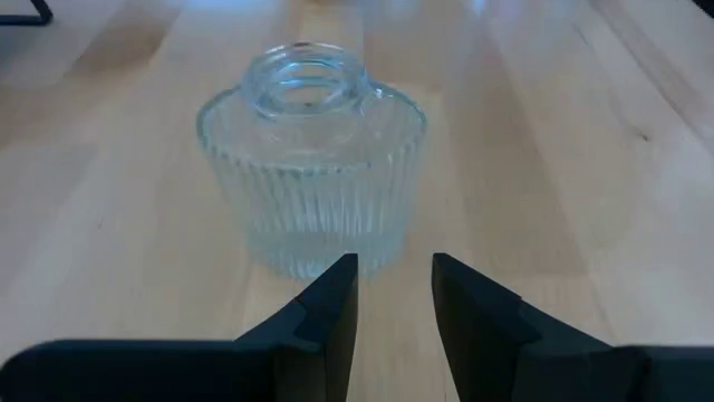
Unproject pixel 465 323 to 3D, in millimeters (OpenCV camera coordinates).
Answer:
(23, 26, 80)

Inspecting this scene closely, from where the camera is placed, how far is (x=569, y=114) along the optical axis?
212 millimetres

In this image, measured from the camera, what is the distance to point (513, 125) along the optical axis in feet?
0.673

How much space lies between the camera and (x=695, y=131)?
8.13 inches

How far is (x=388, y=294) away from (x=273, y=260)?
1.96 inches

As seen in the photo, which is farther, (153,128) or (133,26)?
(133,26)

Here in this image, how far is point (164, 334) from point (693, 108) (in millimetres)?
308

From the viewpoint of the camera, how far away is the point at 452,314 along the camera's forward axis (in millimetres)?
87

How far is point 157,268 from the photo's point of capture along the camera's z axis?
148 mm

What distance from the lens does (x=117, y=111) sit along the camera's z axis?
8.03 inches

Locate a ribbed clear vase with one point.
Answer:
(312, 168)

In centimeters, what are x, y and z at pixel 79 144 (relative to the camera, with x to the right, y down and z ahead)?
(-14.7, -3.2, 18.8)

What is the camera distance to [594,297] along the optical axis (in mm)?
145

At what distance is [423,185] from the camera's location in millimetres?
178

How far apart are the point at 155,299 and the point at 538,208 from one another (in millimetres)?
172

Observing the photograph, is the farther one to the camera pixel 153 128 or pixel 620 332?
pixel 153 128

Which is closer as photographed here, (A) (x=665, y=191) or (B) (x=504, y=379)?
(B) (x=504, y=379)
